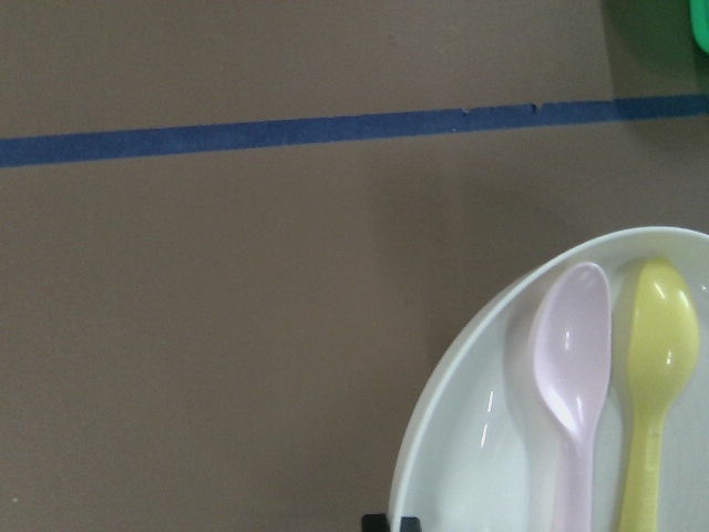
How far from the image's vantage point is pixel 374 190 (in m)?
0.217

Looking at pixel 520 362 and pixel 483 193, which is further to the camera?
pixel 483 193

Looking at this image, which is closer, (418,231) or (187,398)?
(187,398)

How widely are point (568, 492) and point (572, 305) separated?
0.063m

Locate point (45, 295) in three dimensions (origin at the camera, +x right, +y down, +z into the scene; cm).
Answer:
(-12.4, 1.0, 18.8)

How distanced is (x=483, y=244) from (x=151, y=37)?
5.81 inches

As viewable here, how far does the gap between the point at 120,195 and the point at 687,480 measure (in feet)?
0.770

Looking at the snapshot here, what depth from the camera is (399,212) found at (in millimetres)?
219

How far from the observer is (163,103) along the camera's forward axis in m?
0.197

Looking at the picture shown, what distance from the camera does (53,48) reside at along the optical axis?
18.8 cm

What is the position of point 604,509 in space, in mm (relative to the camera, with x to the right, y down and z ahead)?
(71, 85, 189)

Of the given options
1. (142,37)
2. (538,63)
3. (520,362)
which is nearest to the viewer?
(520,362)

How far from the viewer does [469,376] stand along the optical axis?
0.163 m

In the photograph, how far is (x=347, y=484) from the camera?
212 mm

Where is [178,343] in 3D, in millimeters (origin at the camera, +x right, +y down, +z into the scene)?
(-82, 28, 199)

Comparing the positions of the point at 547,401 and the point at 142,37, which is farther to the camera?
the point at 142,37

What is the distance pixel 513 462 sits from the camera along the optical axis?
173 millimetres

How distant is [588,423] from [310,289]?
4.38 inches

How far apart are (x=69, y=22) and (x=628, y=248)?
0.206m

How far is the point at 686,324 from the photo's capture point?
0.180m

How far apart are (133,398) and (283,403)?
0.174 ft

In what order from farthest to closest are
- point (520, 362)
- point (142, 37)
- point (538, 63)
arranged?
point (538, 63), point (142, 37), point (520, 362)

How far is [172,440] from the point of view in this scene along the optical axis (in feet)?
0.649
